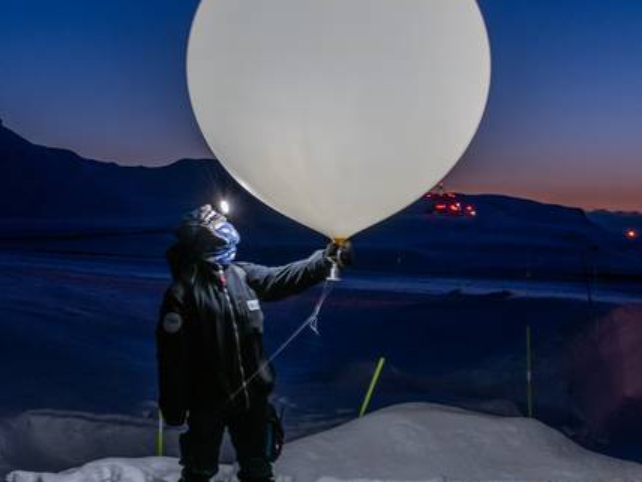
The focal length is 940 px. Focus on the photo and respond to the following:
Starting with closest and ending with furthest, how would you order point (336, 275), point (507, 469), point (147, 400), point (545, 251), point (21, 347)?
1. point (336, 275)
2. point (507, 469)
3. point (147, 400)
4. point (21, 347)
5. point (545, 251)

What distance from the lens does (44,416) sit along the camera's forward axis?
41.1 ft

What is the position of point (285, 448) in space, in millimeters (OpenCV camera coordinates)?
(-333, 1886, 8624)

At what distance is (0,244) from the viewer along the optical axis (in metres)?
70.0

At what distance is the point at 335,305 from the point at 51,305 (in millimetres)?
8884

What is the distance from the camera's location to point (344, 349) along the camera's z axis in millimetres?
23628

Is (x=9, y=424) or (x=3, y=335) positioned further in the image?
(x=3, y=335)

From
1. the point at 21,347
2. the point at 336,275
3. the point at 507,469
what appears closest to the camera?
the point at 336,275

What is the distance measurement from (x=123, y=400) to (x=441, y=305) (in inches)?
606

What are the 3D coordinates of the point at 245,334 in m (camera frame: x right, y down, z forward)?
(-0.45, 0.54, 5.48)

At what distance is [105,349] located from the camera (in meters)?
20.5

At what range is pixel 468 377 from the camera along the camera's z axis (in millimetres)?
20951

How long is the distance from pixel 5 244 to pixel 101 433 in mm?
61505

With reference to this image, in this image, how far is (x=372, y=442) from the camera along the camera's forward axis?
8.38 metres

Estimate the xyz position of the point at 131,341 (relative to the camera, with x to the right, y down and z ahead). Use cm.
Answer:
(-439, 232, 2146)

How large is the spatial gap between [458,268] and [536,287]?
10137mm

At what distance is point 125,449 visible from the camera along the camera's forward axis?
1257cm

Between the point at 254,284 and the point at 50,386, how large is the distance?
12.7 metres

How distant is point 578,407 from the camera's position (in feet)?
59.6

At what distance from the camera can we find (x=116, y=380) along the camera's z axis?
1777 cm

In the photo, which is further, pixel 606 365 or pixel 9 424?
pixel 606 365

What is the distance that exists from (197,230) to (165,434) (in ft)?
28.5
